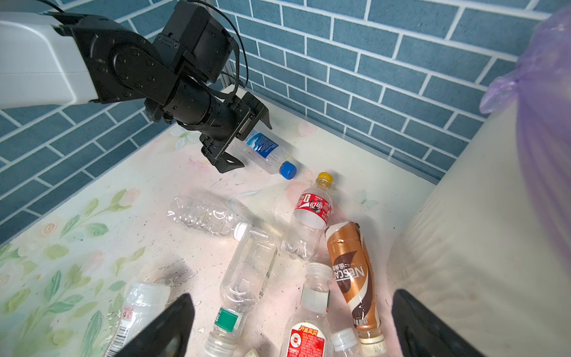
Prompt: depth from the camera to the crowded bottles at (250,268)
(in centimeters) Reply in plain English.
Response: The crowded bottles at (250,268) lies at roughly 30.0 centimeters from the camera.

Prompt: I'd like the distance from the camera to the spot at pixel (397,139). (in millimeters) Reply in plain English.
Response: The spot at pixel (397,139) appears at a camera distance of 448 millimeters.

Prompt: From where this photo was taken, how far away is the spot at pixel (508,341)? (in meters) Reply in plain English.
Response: The z-distance from the camera to the spot at pixel (508,341) is 0.149 meters.

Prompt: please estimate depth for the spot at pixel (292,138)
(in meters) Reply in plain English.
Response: The spot at pixel (292,138) lies at roughly 0.510 meters from the camera.

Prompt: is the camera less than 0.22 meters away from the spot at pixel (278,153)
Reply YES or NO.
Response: NO

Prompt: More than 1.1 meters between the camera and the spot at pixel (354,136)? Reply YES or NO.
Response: NO

